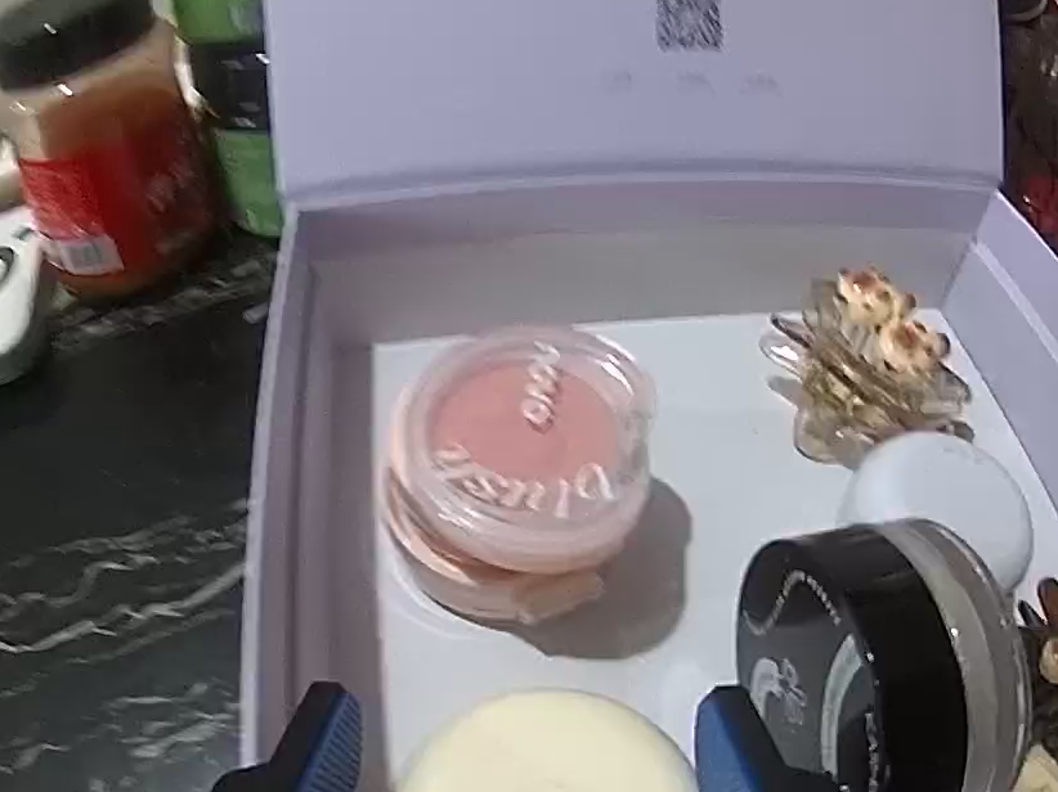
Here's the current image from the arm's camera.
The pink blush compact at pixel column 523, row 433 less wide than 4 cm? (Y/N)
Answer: N
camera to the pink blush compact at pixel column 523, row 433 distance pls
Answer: 15.8 cm
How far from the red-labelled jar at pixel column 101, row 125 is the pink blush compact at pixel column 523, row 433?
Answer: 18.0 cm
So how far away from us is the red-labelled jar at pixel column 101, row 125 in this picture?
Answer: 20.9 cm
